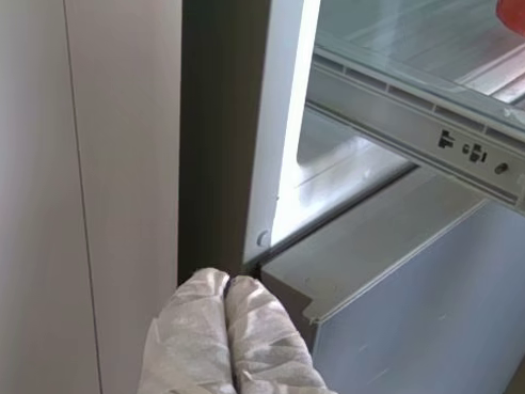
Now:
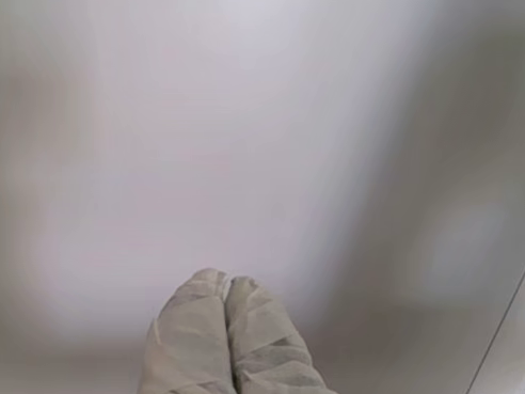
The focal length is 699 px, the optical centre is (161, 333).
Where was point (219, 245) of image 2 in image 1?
out of view
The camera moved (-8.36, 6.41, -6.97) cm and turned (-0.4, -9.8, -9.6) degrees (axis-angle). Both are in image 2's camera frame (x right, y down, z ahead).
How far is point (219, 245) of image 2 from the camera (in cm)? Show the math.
Match in image 1: out of view, so can't triangulate
Depth by eye ≈ 49.8 cm
